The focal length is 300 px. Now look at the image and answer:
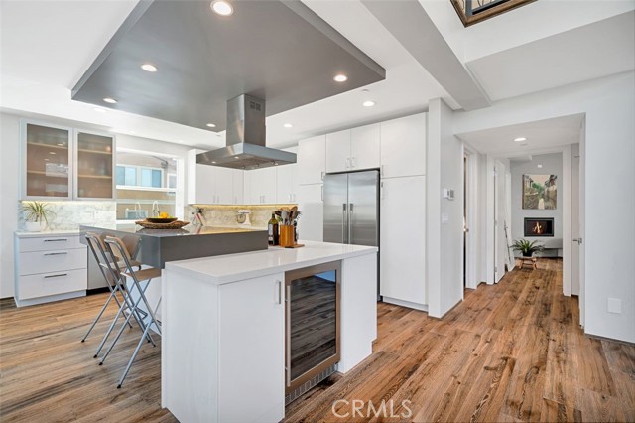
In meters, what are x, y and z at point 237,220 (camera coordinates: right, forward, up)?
(-1.66, 6.29, -0.20)

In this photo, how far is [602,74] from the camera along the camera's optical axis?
2.62 m

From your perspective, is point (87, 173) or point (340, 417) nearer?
point (340, 417)

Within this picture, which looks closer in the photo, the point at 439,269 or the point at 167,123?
the point at 439,269

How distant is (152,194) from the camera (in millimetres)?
5332

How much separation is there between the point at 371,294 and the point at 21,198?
4505 millimetres

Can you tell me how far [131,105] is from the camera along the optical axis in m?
2.88

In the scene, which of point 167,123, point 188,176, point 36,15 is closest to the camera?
point 36,15

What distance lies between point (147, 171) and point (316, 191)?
3.10 meters

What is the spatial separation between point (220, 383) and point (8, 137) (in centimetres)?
469

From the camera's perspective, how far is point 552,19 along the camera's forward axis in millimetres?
2059

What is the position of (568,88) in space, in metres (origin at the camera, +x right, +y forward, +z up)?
(2.36, 2.85, 1.16)

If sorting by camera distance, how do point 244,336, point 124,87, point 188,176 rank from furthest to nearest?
1. point 188,176
2. point 124,87
3. point 244,336

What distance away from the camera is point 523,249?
257 inches

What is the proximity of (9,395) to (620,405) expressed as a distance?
377cm

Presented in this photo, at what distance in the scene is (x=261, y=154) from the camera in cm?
260

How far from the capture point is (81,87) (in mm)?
2492

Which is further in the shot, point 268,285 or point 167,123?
point 167,123

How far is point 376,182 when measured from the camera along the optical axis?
3.80 meters

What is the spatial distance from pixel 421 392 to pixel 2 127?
553 cm

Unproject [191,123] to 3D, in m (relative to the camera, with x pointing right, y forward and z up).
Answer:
(-1.46, 3.51, 1.02)

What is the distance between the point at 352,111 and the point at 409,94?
0.75m

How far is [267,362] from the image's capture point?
63.5 inches
